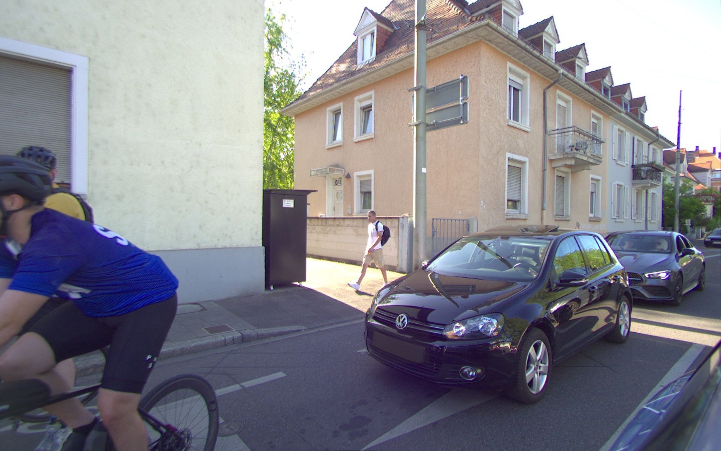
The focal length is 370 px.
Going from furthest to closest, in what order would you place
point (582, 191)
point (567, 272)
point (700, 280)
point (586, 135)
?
point (582, 191) > point (586, 135) > point (700, 280) > point (567, 272)

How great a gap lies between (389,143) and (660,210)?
80.4 feet

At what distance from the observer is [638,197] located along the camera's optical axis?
2365cm

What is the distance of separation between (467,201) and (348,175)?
6.43m

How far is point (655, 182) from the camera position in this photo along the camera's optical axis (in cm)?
2445

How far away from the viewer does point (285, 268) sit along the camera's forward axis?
755 cm

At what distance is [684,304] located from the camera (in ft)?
23.2

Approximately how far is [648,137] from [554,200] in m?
15.5

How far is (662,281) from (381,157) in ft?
34.3

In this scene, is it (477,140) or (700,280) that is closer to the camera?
(700,280)

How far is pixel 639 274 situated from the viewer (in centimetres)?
700

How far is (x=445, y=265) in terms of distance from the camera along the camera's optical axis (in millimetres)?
4664

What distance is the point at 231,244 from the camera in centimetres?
685

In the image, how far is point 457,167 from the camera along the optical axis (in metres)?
12.8

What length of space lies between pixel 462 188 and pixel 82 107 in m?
10.5

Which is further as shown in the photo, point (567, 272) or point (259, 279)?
point (259, 279)

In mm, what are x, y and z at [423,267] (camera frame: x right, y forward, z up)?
(838, 4610, -552)

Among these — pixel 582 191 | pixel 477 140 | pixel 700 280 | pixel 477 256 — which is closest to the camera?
pixel 477 256

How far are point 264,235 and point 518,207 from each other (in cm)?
1049

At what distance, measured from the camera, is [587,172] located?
18067 millimetres

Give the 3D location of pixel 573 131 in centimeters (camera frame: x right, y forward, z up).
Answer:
(991, 1693, 391)

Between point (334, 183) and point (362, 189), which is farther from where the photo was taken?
point (334, 183)

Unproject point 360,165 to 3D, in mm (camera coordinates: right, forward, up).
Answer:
(227, 16613, 2399)
